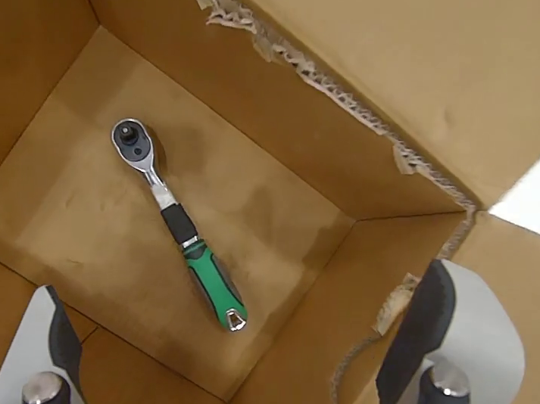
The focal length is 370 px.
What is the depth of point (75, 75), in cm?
30.7
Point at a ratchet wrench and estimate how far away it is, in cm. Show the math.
Location: (179, 223)
Endpoints: (121, 120), (240, 330)
Span in the image = √((240 − 121)² + (330 − 120)²) = 241 px
Physical span ≈ 20.5 cm
Distance = focal length × physical span ÷ span in the image = 370 × 20.5 ÷ 241 = 31.5 cm
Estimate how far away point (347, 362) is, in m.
0.23
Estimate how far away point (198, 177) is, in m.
0.33
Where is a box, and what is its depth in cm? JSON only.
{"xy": [6, 76], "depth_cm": 24.0}
